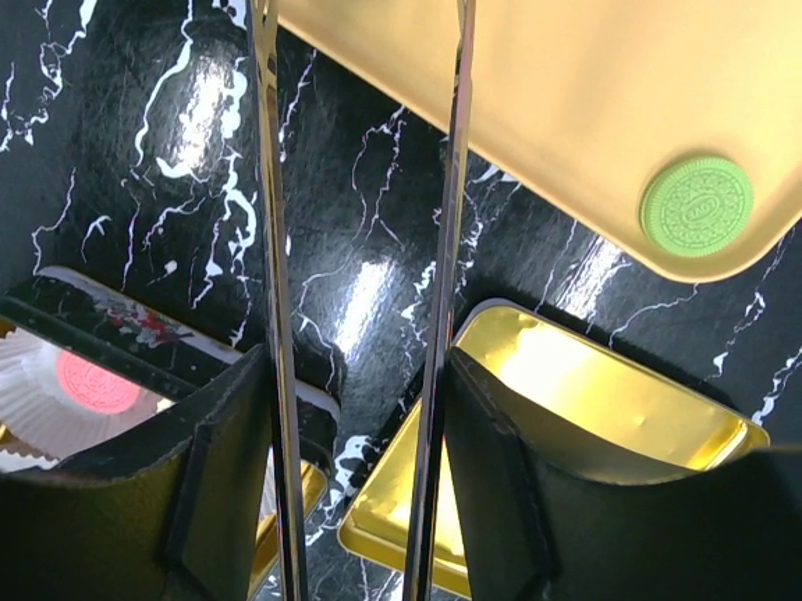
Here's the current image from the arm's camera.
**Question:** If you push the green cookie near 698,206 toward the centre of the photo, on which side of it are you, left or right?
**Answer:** right

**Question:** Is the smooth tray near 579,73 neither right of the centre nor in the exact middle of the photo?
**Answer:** no

